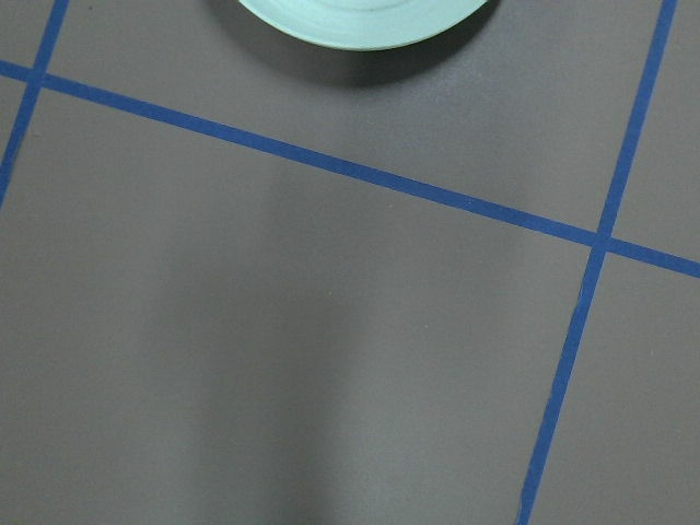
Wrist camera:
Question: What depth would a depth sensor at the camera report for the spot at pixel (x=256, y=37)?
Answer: 34.8 centimeters.

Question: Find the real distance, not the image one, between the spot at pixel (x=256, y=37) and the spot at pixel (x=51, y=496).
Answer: 34.5 centimeters.

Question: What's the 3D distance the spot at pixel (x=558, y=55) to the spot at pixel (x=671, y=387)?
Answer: 24.1 centimeters.

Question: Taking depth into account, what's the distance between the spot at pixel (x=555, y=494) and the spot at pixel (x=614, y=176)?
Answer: 22.1 centimeters.

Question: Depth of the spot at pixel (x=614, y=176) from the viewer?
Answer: 34.6 centimeters.

